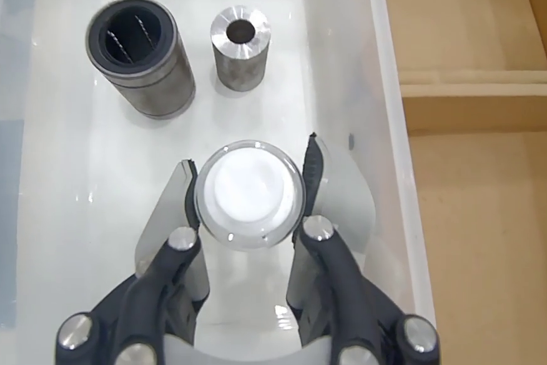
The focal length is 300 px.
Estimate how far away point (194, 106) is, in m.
0.231
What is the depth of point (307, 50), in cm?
24.2
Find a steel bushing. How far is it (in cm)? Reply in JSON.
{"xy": [239, 54], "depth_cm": 18.5}
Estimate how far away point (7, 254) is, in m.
0.142
